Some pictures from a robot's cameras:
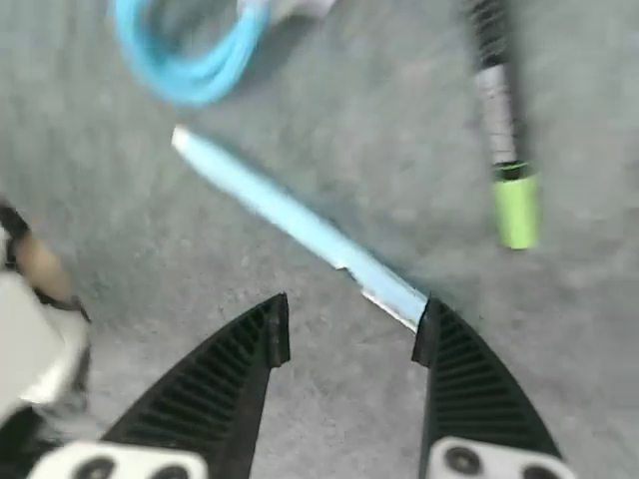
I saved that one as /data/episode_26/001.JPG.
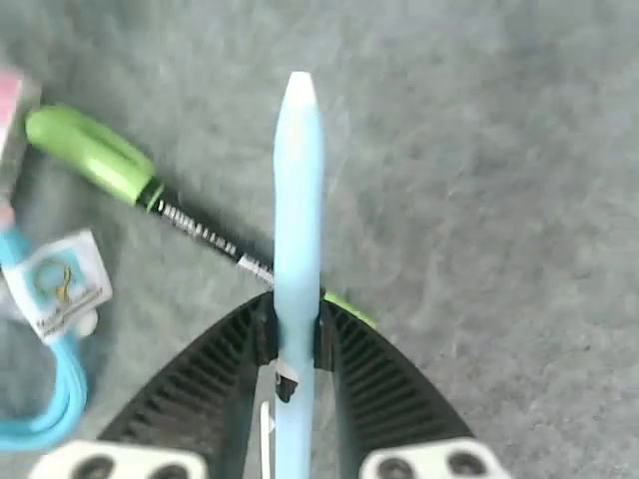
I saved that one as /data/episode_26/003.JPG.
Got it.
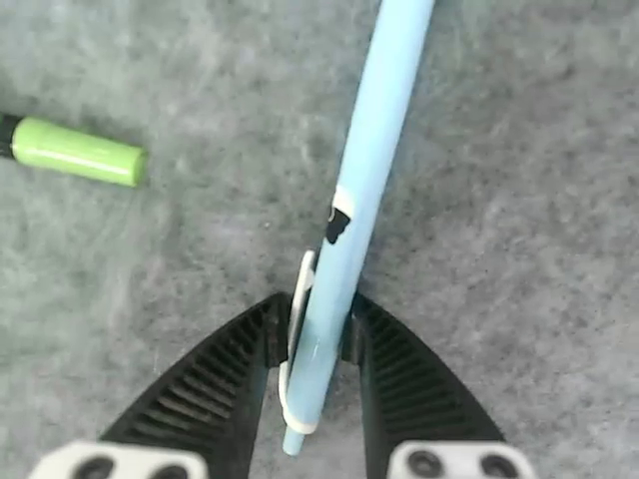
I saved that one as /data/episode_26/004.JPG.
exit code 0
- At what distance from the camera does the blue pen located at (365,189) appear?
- about 10.1cm
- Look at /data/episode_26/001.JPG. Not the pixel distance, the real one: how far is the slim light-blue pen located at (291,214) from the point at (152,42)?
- about 7.3cm
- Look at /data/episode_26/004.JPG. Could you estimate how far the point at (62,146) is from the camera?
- about 10.0cm
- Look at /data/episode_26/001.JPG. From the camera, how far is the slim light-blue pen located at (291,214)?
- about 16.9cm
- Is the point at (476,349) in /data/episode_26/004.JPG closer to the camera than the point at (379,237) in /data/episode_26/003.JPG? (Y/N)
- Y
